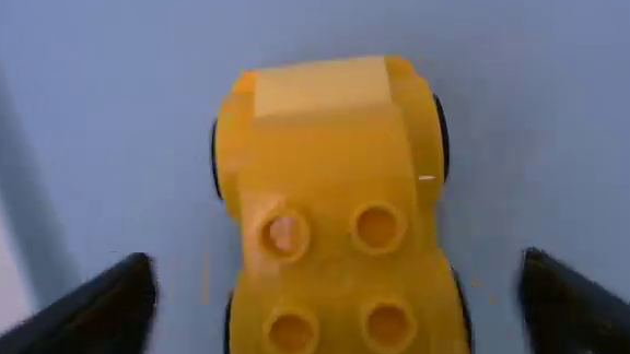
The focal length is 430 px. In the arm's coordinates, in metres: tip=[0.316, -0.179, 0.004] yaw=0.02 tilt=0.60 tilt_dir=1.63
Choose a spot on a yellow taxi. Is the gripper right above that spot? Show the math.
Yellow taxi: pixel (325, 168)
Going straight down, the gripper lands at: (335, 274)
Offset right in the image: about -0.002 m
Offset up in the image: about 0.023 m
Image right, in the arm's axes = (cos(yaw), sin(yaw)) = (cos(0.02), sin(0.02)) = (1.000, 0.020)
Image up, in the arm's axes = (-sin(yaw), cos(yaw)) = (-0.020, 1.000)
Move = offset right * image right + offset up * image up = -0.002 * (1.000, 0.020) + 0.023 * (-0.020, 1.000) = (-0.002, 0.023) m
New position = tip + move = (0.316, -0.179) + (-0.002, 0.023) = (0.314, -0.156) m
Distance to move = sqrt((-0.002)^2 + 0.023^2) = 0.023 m
Lined up (within 0.02 m)? 0.023 >= 0.02, so no
